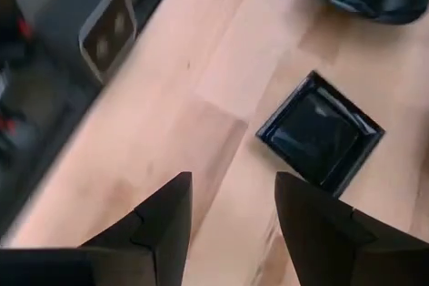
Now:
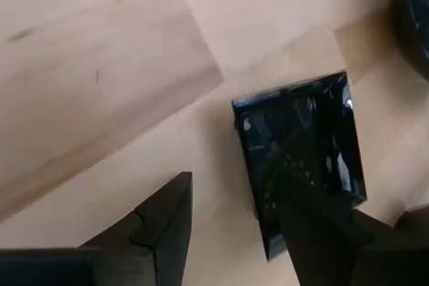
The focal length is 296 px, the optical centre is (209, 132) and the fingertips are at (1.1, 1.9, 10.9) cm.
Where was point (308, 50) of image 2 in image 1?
[287, 69]
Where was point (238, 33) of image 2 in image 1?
[240, 93]
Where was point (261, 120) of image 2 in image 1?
[280, 131]
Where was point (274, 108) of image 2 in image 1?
[284, 120]
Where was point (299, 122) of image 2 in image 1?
[314, 111]
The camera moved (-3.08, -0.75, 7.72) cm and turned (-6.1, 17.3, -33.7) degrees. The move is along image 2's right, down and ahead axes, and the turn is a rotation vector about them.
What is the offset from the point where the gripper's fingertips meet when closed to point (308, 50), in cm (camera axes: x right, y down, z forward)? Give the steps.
Match in image 1: (287, 69)
Lens distortion: small
Without the rotation = (287, 69) rotated by (6.1, -17.3, 33.7) degrees = (231, 69)
Disparity in x = 231 − 308 = -77 px
Pixels from centre = 231 − 209 = 22 px
Depth = (focal length × move right − pixels from centre × move ahead) / disparity = (296 × (-3.08) − 22 × 7.72) / (-77) = (-911.68 − 169.84) / (-77) = -1081.52 / (-77) = 14.0 cm
Right of the camera = (x − centre x) × depth / focal length = (308 − 209) × 14.0 / 296 = 4.7 cm
Down from the camera = (y − centre y) × depth / focal length = (50 − 132) × 14.0 / 296 = -3.9 cm
From the fingertips = (right, down, depth) − fingertips = (4.7, -3.9, 14.0) − (1.1, 1.9, 10.9) = (3.6, -5.8, 3.1) cm
Between the fingers? no
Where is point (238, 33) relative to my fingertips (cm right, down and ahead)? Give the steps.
Match in image 1: (240, 93)
Lens distortion: small
Without the rotation = (240, 93) rotated by (6.1, -17.3, 33.7) degrees = (181, 60)
Disparity in x = 181 − 238 = -57 px
Pixels from centre = 181 − 209 = -28 px
Depth = (focal length × move right − pixels from centre × move ahead) / disparity = (296 × (-3.08) − (-28) × 7.72) / (-57) = (-911.68 − (-216.16)) / (-57) = -695.52 / (-57) = 12.2 cm
Right of the camera = (x − centre x) × depth / focal length = (238 − 209) × 12.2 / 296 = 1.2 cm
Down from the camera = (y − centre y) × depth / focal length = (33 − 132) × 12.2 / 296 = -4.1 cm
From the fingertips = (right, down, depth) − fingertips = (1.2, -4.1, 12.2) − (1.1, 1.9, 10.9) = (0.1, -6.0, 1.3) cm
Between the fingers? no
